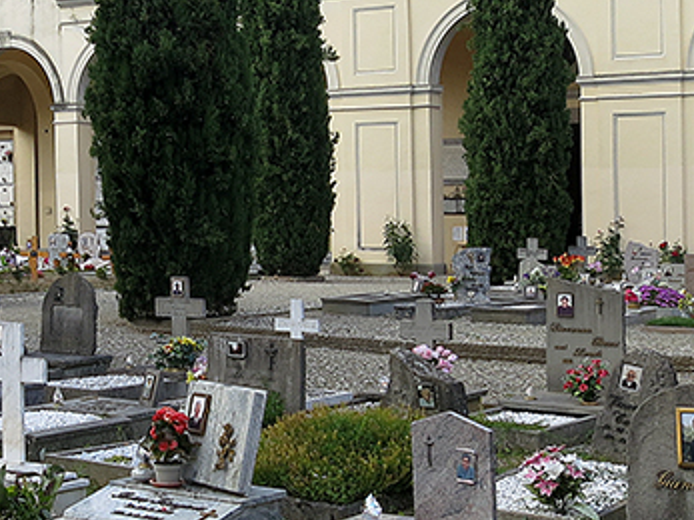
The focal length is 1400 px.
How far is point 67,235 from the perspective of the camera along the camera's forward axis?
25.6 m

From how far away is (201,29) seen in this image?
16124 mm

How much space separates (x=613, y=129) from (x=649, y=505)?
17387 millimetres

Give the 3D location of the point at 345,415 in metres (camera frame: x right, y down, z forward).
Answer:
(-0.02, 0.88, 8.12)

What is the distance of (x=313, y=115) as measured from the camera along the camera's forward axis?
74.3 ft

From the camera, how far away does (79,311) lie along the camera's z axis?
12.7 metres

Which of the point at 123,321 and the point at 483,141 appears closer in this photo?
the point at 123,321

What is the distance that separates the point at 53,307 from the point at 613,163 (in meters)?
12.3

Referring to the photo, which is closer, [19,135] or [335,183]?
[335,183]

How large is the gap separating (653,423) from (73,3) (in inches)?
901

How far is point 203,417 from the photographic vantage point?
7167 mm

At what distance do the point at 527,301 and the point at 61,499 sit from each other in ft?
37.3

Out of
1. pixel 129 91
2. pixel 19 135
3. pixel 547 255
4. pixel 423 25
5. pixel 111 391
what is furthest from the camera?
pixel 19 135

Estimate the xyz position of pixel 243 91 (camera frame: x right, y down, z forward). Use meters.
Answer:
(-1.25, -2.02, 16.62)

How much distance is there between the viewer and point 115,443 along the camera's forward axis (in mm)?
9418

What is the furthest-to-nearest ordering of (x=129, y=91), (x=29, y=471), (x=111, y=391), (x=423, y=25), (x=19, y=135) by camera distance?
(x=19, y=135)
(x=423, y=25)
(x=129, y=91)
(x=111, y=391)
(x=29, y=471)

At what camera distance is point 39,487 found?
644 centimetres

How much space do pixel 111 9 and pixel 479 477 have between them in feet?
35.9

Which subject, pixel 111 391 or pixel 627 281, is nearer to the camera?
pixel 111 391

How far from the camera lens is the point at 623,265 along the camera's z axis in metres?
20.6

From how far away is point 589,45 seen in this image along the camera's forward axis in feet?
75.3

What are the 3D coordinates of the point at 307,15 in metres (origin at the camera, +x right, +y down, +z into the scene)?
(-0.65, -3.95, 22.44)

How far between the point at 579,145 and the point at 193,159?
11.6 metres
